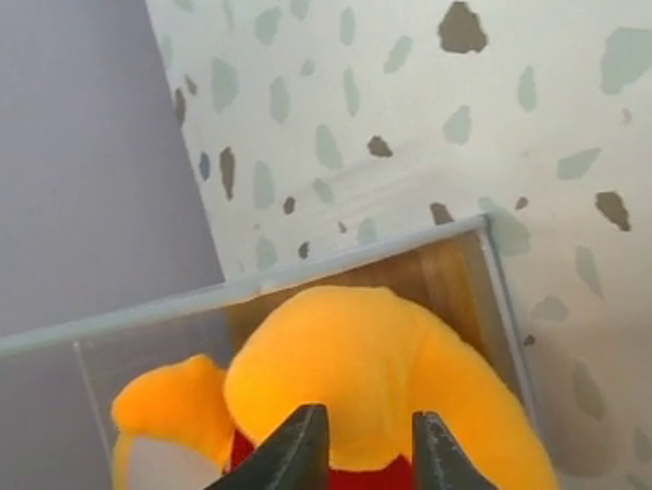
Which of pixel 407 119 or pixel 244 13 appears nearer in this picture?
pixel 407 119

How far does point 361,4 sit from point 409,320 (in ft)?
0.379

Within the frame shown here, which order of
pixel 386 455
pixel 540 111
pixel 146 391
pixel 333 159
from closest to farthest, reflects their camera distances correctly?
pixel 386 455 < pixel 540 111 < pixel 146 391 < pixel 333 159

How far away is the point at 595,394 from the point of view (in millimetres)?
194

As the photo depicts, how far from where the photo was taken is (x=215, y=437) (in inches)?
8.62

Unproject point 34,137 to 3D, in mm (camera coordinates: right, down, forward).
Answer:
(-143, -52, 377)

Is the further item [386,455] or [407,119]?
[407,119]

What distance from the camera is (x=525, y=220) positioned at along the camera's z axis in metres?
0.204

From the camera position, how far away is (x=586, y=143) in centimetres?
18.1

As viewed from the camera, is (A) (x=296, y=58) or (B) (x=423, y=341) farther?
(A) (x=296, y=58)

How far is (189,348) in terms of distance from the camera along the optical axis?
373mm

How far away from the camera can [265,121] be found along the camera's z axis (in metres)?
0.318

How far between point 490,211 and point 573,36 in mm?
57

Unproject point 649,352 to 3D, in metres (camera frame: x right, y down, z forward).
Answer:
(0.083, 0.027, 0.177)

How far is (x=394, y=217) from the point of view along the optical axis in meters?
0.255

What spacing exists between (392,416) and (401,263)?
0.074 metres

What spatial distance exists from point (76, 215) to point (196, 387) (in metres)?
0.187

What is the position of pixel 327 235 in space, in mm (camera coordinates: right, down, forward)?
(1, -3, 295)

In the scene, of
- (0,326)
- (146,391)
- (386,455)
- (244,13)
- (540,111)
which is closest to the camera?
(386,455)

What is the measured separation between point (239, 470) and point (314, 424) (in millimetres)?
28

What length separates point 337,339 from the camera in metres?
0.175

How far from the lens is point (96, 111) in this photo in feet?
1.285

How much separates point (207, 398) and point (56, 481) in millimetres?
167
